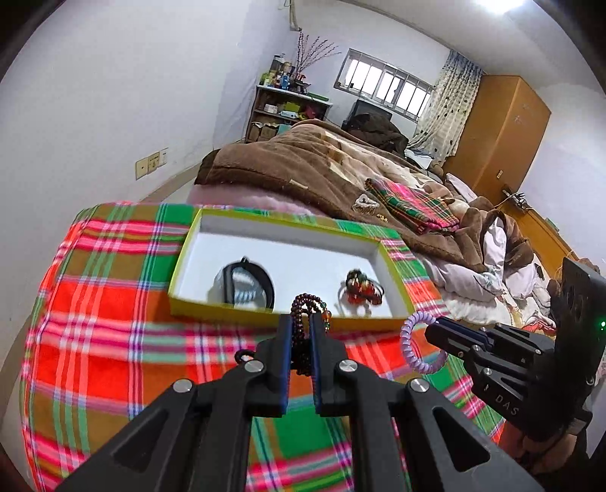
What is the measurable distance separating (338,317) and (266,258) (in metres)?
0.126

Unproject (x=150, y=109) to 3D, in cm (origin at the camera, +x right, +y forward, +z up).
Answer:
(-65.7, 70.8, 66.8)

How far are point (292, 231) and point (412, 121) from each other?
263.2 cm

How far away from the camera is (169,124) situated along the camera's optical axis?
90.5 cm

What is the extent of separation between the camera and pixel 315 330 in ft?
0.340

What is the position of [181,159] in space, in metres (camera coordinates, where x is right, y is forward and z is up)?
(-0.703, 1.174, 0.604)

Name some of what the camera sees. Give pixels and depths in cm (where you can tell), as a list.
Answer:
- brown blanket [310, 166]: 58.1 cm
- black band [247, 281]
- folded plaid cloth [413, 205]
- yellow box [227, 308]: 19.6 cm
- dark bead bracelet [304, 305]

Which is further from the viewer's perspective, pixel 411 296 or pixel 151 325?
pixel 411 296

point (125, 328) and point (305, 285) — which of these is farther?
point (305, 285)

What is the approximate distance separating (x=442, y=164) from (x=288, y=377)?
2921mm

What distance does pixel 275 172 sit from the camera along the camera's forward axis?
467 mm

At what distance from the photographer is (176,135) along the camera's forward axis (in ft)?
3.315

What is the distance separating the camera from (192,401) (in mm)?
60

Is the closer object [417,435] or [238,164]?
[417,435]

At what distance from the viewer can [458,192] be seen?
153.8 centimetres

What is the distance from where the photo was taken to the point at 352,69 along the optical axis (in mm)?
1850

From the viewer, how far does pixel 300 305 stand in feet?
0.439

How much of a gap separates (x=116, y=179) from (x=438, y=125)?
285.7 cm
